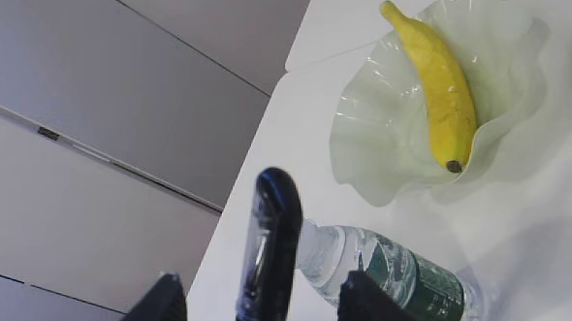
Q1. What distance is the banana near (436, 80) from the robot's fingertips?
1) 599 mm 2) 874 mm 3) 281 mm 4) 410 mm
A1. 4

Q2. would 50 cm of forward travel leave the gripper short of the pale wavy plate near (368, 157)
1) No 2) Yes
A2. 1

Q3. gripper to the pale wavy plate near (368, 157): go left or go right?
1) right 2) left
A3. 1

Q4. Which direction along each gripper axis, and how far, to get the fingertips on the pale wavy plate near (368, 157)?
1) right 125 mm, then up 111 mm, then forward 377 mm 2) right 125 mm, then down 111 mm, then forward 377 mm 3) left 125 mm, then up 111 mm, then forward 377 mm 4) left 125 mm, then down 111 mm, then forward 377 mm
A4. 2

